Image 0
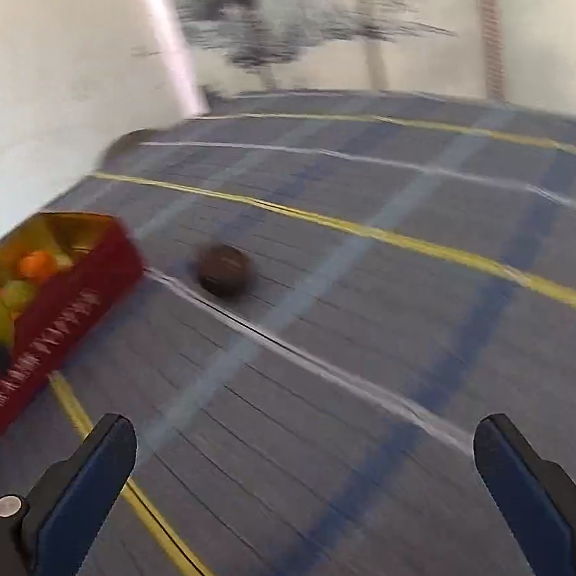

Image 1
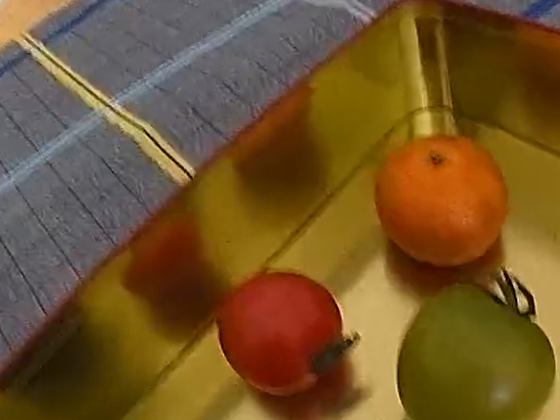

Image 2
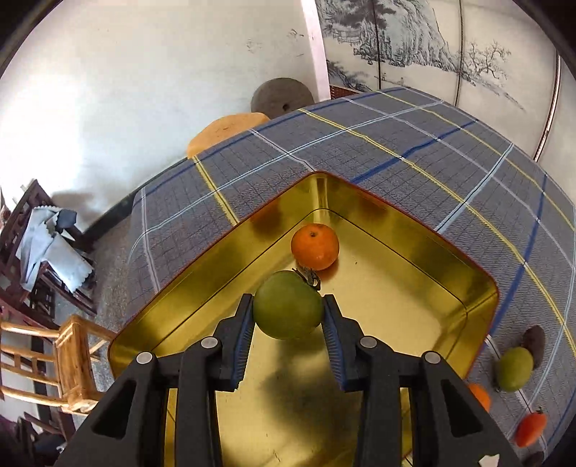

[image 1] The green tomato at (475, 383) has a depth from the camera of 122 millimeters.
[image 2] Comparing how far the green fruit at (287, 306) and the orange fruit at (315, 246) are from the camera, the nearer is the green fruit.
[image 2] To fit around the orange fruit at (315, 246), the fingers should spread 38 millimeters.
